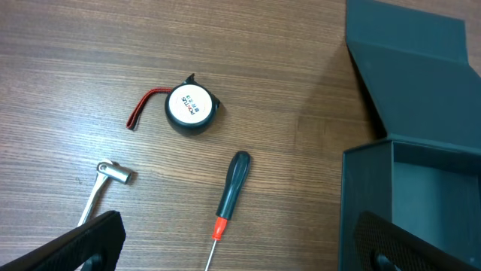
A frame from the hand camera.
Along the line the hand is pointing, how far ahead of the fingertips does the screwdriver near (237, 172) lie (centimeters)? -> Roughly 15.2 cm ahead of the tips.
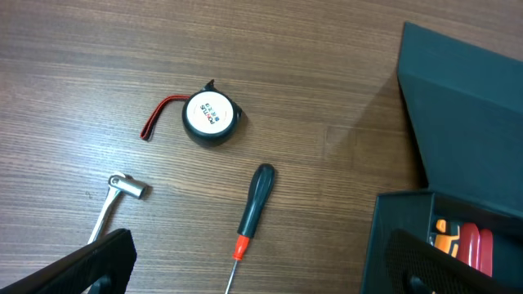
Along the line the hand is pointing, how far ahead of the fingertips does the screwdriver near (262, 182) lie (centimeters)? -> Roughly 15.4 cm ahead of the tips.
